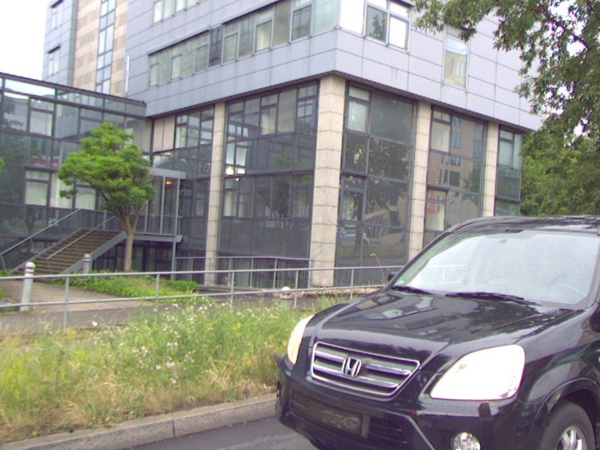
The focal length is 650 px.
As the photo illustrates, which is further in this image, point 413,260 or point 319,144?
point 319,144

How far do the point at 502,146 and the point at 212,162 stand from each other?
13741 mm

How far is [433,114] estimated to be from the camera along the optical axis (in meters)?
27.9

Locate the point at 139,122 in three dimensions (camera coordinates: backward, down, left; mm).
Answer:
(-36947, -5596, 9174)

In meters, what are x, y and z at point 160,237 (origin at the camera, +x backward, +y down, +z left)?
(-31.59, 0.61, 6.79)

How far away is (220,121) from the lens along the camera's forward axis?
30.0m

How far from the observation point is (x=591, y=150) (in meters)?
15.3

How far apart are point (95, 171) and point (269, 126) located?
7611 millimetres

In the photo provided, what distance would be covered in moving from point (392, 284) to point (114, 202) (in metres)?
23.0

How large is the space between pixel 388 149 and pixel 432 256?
21.6 metres

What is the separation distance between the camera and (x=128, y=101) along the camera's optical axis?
114 feet

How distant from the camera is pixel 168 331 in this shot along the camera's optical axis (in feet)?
22.0

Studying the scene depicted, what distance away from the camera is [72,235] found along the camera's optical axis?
30432 millimetres

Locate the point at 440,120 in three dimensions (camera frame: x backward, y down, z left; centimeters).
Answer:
(-2855, -437, -611)

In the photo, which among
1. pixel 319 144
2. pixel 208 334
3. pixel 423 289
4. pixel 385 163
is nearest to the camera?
pixel 423 289

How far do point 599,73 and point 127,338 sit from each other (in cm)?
998

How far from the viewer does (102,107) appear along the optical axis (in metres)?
33.7

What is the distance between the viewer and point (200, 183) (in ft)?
116

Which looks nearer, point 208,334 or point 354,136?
point 208,334

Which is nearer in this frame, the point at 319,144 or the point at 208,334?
the point at 208,334

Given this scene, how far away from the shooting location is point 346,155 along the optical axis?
24784 millimetres

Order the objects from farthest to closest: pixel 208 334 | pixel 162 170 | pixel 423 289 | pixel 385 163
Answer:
pixel 162 170 > pixel 385 163 > pixel 208 334 > pixel 423 289

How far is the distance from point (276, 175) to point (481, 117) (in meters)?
9.91
